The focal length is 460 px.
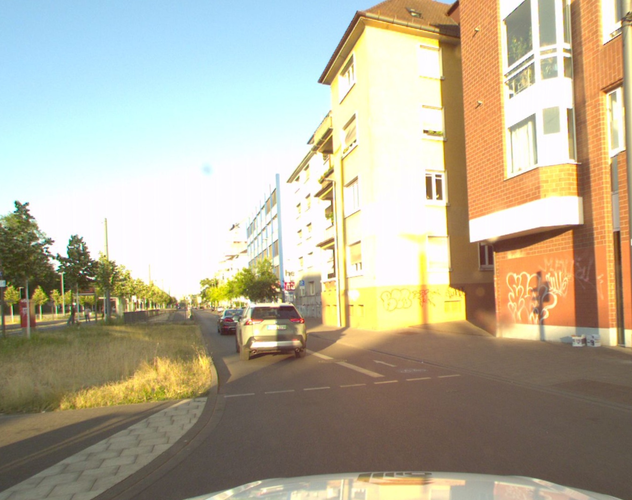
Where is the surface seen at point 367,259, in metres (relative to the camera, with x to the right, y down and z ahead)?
(2.72, 0.51, 23.27)

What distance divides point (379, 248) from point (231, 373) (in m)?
13.0

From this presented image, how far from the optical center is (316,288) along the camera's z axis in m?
43.1

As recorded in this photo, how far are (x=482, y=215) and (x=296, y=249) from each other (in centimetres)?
3738

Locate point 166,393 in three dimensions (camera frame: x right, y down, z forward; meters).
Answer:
(-2.51, 2.47, 8.19)

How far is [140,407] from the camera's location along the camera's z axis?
7.26m

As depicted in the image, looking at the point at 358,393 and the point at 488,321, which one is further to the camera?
the point at 488,321

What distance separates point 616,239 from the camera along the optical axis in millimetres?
10749

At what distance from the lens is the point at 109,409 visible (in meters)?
7.35

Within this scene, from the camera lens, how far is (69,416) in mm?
6953

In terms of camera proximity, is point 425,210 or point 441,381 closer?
point 441,381

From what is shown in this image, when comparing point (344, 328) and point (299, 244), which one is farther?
point (299, 244)

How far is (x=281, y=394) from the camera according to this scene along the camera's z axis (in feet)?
25.2

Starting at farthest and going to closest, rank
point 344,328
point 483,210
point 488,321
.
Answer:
1. point 344,328
2. point 488,321
3. point 483,210

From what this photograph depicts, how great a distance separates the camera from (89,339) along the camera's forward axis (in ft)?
80.0

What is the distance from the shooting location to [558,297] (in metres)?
12.3

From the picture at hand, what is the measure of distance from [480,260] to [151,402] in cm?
2380

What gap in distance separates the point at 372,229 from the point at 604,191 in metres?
12.4

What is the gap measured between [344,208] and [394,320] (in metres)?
7.71

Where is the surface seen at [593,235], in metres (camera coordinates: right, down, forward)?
(7.38, -0.41, 11.23)

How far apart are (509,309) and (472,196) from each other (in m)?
3.99

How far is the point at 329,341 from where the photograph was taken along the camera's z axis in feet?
60.7

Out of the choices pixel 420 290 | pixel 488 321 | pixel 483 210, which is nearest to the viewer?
pixel 483 210
